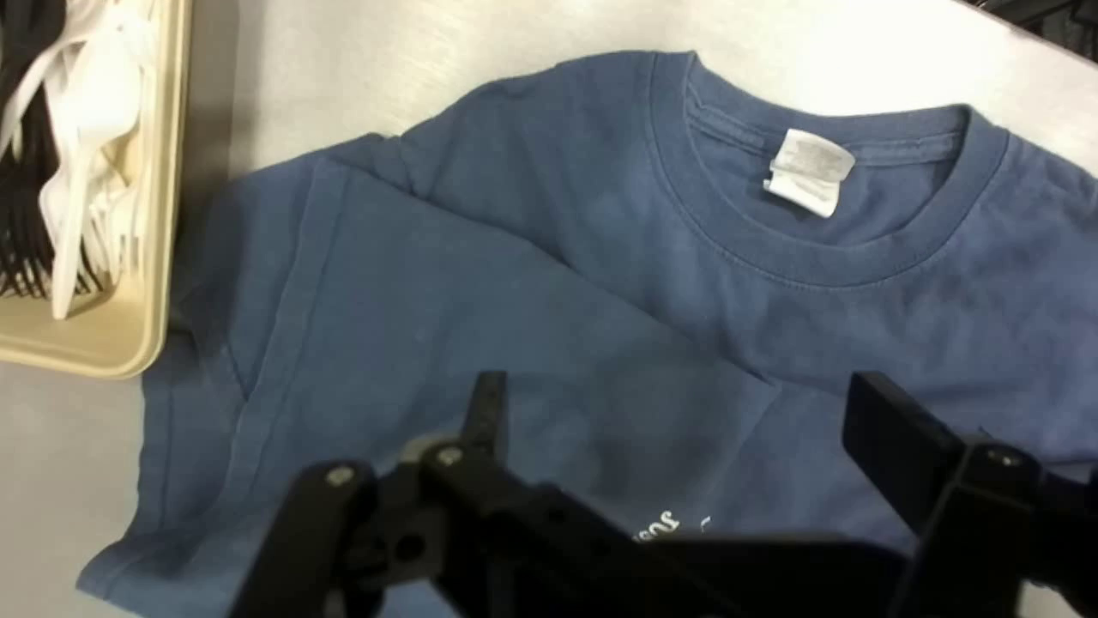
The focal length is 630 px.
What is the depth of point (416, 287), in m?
0.312
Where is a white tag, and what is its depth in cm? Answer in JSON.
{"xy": [808, 169], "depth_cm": 29.1}
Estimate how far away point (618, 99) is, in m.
0.293
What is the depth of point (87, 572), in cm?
31.3
